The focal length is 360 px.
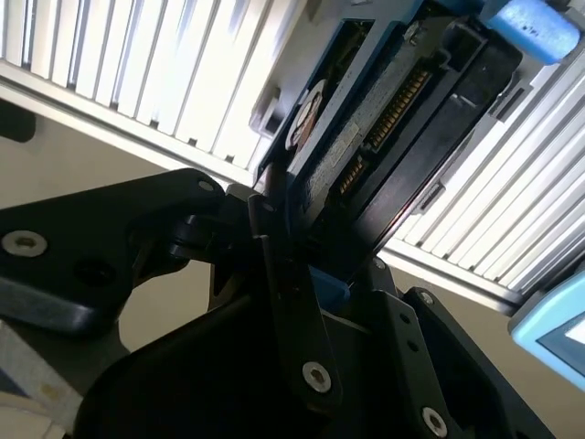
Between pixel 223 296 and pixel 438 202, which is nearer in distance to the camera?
pixel 223 296

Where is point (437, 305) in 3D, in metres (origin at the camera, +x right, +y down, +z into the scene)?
(0.048, 0.029, 0.117)

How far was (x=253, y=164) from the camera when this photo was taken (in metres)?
0.375

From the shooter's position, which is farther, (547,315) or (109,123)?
(547,315)

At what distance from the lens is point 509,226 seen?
40.4 centimetres

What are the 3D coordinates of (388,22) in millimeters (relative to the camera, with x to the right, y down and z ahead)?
(33, -67, 124)

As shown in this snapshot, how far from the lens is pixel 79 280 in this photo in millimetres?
66

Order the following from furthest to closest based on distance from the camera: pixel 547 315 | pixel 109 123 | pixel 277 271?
pixel 547 315
pixel 109 123
pixel 277 271

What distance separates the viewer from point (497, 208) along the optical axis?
392 mm

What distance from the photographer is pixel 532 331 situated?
0.433 m

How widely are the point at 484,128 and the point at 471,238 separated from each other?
13.2 cm

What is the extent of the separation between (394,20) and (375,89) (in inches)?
0.98

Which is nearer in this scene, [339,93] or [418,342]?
[418,342]

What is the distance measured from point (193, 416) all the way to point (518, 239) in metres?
0.450

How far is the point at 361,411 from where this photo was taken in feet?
0.238

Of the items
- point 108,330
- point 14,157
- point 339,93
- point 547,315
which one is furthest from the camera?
point 14,157

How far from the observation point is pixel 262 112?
13.11 inches

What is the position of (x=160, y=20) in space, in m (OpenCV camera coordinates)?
(-0.112, -0.169, 0.308)

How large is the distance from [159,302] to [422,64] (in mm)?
1603

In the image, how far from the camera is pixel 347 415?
0.070m

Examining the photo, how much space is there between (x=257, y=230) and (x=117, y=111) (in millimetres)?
313

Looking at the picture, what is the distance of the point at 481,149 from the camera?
358mm

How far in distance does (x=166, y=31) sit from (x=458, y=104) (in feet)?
0.969
